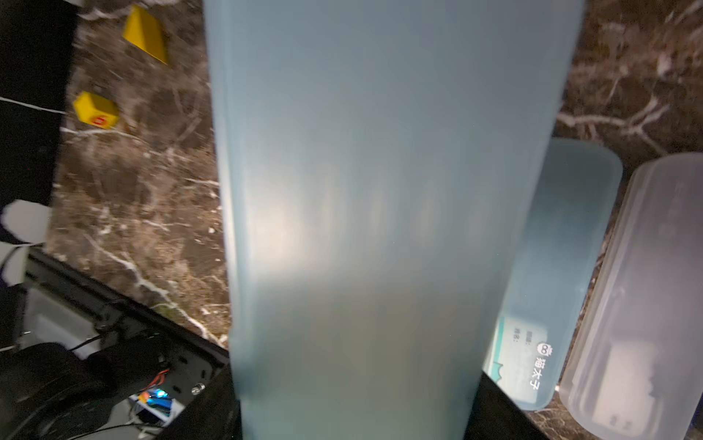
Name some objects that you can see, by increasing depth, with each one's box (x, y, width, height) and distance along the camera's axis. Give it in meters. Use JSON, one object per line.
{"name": "clear plastic case", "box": [484, 139, 138, 271], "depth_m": 0.208}
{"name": "yellow dice", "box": [123, 5, 44, 59], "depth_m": 0.310}
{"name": "yellow dice", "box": [73, 91, 45, 38], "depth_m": 0.337}

